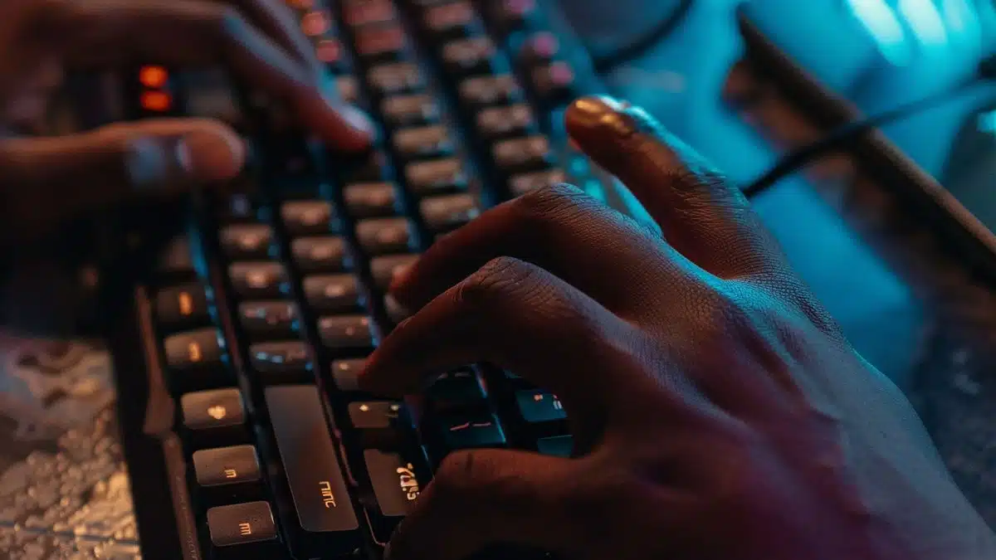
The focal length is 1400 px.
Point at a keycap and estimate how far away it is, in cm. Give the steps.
Location: (312, 472)
Endpoints: (288, 387), (335, 556)
Size in pixels = √((335 - 288)² + (556 - 387)²) = 175 px
True size ≈ 3.5 cm
Distance from the camera = focal length × true size / size in pixels = 1400 × 3.5 / 175 = 28.0 cm
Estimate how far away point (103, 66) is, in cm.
35.2
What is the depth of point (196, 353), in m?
0.293
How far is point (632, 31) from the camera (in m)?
0.402
